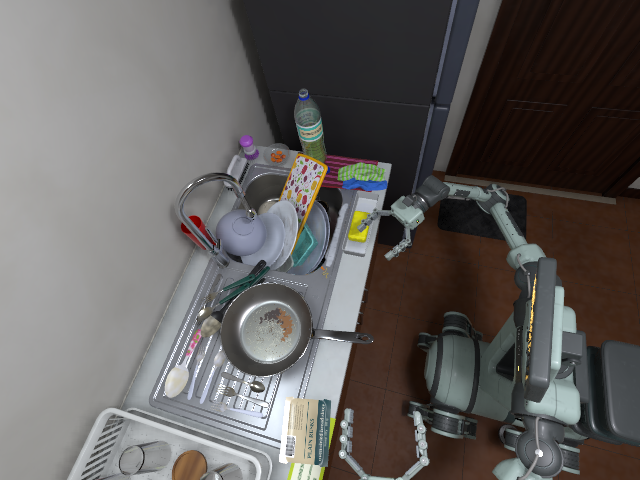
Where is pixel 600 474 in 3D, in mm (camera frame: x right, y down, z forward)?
(1203, 1006, 1493)

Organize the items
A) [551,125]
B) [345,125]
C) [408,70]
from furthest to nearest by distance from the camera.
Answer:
[551,125] → [345,125] → [408,70]

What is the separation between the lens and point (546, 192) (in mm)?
2140

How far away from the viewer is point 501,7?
1.36 m

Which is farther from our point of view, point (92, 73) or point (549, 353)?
point (92, 73)

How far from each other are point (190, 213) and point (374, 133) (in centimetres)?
71.7

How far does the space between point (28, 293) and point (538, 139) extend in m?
2.20

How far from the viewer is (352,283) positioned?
1.09 meters

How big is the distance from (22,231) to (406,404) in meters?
1.65

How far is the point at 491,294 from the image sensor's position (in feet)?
6.22

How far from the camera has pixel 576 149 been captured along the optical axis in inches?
72.73

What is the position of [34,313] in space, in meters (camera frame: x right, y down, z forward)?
(-0.574, 0.148, 0.700)

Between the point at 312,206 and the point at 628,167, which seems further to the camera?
the point at 628,167

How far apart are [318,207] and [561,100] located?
1.35 meters

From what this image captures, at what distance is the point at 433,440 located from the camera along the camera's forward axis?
1617 millimetres

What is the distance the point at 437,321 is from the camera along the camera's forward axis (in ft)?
6.11

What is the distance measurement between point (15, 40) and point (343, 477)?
1.85m

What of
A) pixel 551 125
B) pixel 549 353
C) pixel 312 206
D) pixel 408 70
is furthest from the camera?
pixel 551 125

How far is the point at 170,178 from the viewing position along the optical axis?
3.353ft

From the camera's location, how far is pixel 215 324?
1074mm

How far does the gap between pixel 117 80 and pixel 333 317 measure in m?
0.82

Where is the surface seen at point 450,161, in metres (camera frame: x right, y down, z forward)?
(0.811, -0.488, 2.163)

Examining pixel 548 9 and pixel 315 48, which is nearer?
pixel 315 48
